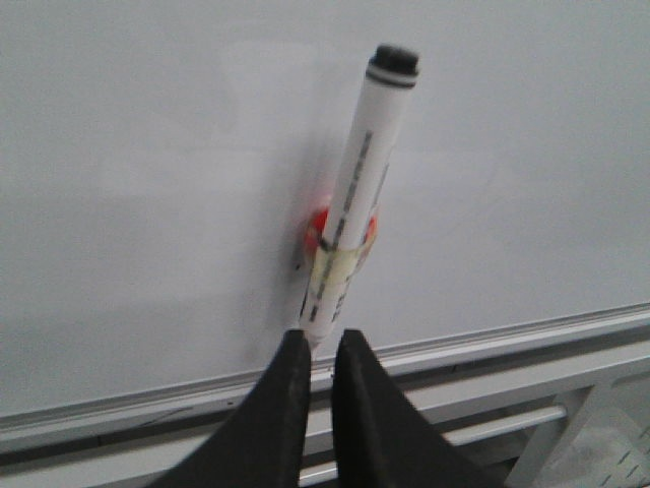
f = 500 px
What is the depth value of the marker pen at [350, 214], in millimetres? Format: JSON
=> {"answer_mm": 166}
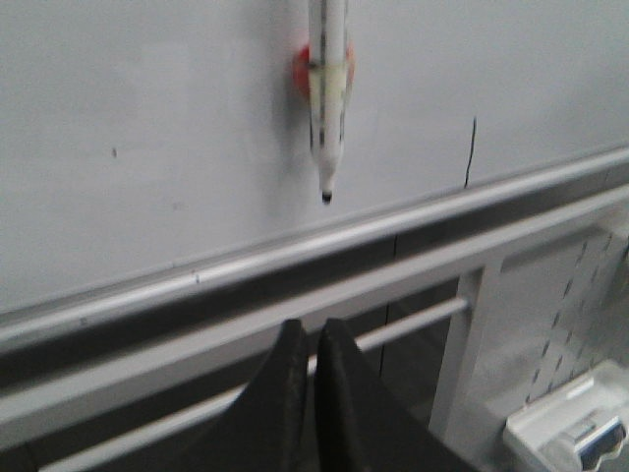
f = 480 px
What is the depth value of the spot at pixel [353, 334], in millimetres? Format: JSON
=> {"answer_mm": 329}
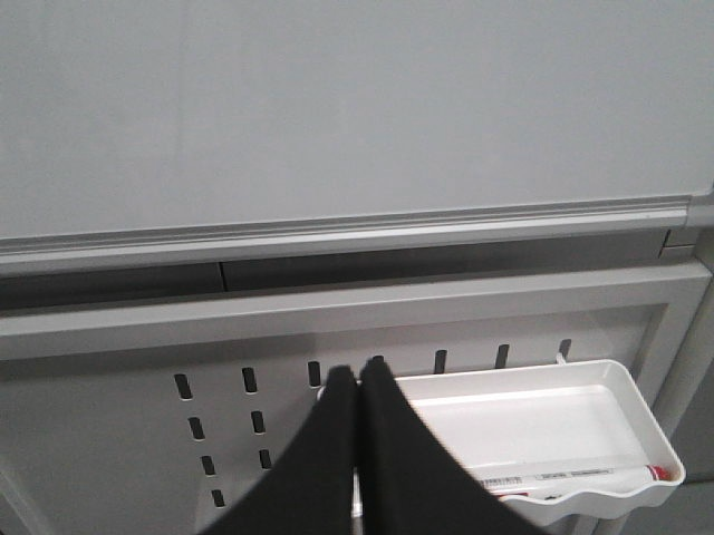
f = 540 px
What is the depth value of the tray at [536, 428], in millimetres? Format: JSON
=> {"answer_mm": 334}
